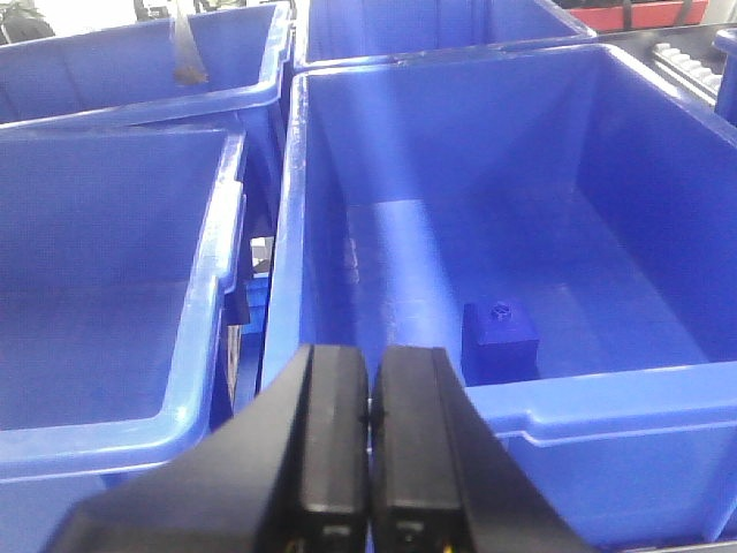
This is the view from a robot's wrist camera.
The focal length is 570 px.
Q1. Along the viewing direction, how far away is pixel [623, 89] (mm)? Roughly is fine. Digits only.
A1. 576

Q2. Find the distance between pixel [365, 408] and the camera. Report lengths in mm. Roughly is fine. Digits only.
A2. 103

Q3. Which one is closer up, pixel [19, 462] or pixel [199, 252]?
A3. pixel [19, 462]

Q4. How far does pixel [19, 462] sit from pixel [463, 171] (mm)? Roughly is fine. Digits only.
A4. 557

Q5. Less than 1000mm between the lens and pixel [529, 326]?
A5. Yes

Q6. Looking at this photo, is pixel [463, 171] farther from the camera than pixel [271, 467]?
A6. Yes

